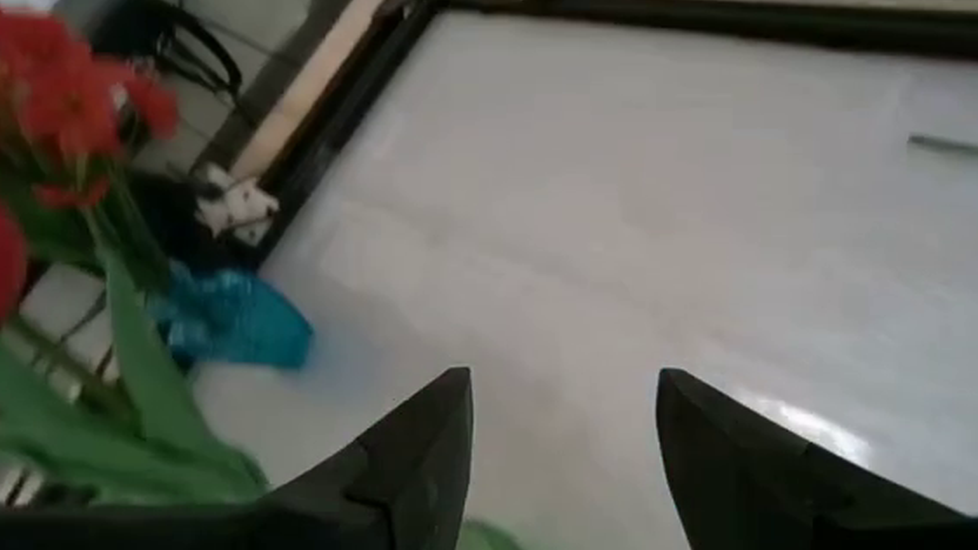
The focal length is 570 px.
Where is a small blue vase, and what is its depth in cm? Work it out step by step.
Position in the image: (230, 321)
Edges: (226, 361), (237, 271)
Apparent size = √((237 − 226)² + (361 − 271)²) = 91 px
Real size ≈ 7.2 cm
Depth = focal length × real size / apparent size = 570 × 7.2 / 91 = 45.1 cm
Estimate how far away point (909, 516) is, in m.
0.057
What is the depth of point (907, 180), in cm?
32.6
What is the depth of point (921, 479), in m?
0.267
